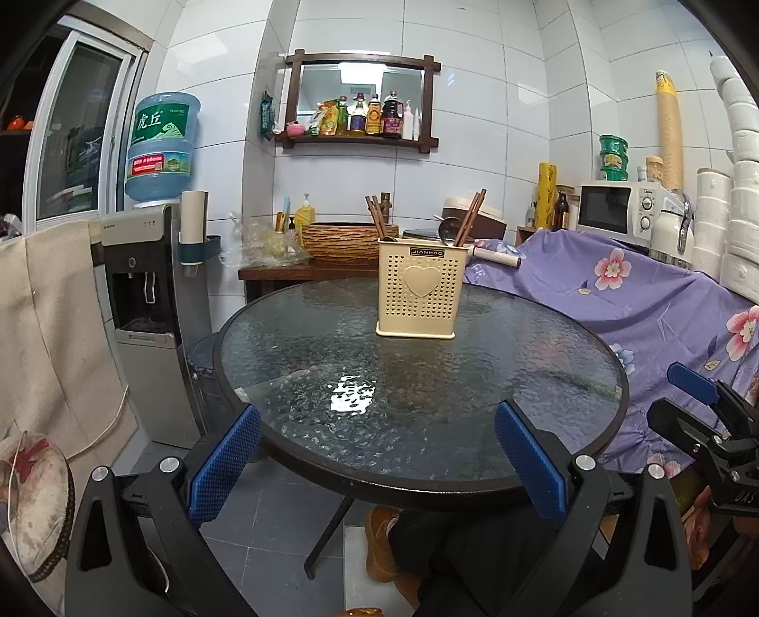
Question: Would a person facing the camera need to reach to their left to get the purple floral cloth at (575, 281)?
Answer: yes

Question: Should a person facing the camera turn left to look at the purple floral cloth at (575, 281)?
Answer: yes

